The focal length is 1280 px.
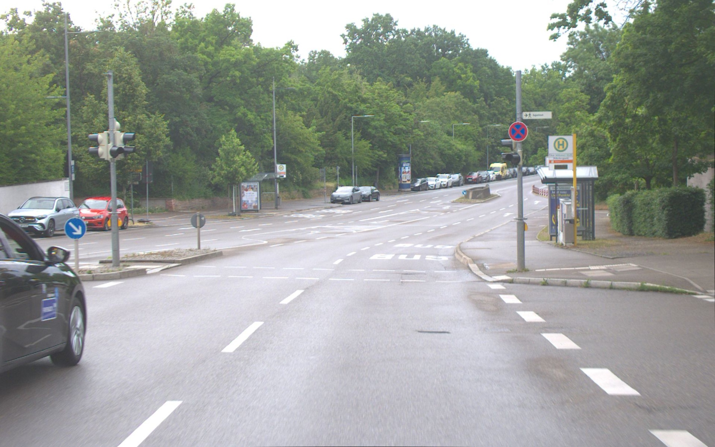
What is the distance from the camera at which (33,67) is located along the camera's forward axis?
68214 millimetres

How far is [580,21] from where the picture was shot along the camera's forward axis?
3874cm

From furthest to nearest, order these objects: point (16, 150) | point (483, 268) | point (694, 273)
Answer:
point (16, 150), point (483, 268), point (694, 273)

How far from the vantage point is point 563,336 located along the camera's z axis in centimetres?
1433

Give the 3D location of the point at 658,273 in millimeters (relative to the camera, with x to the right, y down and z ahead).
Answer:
(5641, 1001, 23717)

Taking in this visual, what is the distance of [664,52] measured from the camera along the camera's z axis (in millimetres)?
35714

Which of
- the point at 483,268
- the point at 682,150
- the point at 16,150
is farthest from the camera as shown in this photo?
the point at 16,150

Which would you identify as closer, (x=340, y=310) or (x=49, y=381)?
(x=49, y=381)

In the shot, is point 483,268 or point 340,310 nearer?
point 340,310

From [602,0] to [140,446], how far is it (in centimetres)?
3265

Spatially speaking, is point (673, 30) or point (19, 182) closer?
point (673, 30)

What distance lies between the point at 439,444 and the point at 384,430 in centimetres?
67

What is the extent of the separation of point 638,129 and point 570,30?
214 inches

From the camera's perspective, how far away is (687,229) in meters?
43.5

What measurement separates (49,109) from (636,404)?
2384 inches

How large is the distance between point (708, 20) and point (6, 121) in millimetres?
40696

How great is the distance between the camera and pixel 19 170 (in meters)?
65.3

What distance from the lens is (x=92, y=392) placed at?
1013 cm

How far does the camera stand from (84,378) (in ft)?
36.3

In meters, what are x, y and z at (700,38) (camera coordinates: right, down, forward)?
(9.42, -4.90, 34.83)

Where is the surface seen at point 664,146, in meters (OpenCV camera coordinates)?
(11.39, -2.65, 46.97)

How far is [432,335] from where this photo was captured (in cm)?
1470

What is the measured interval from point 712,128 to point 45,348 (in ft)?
126
